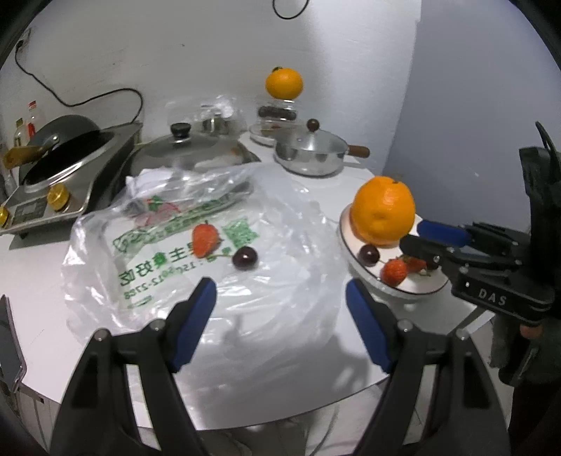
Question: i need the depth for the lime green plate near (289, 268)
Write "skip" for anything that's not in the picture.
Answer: skip

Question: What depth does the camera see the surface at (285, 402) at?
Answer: Depth: 14.1 cm.

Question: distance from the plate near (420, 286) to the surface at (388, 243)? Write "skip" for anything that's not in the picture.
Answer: Close to 7.6 cm.

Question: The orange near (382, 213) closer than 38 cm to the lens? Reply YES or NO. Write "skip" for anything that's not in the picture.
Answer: YES

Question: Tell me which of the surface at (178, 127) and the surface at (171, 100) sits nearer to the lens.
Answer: The surface at (178, 127) is nearer.

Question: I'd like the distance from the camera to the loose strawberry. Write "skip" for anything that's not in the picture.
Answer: It's 24.7 cm away.

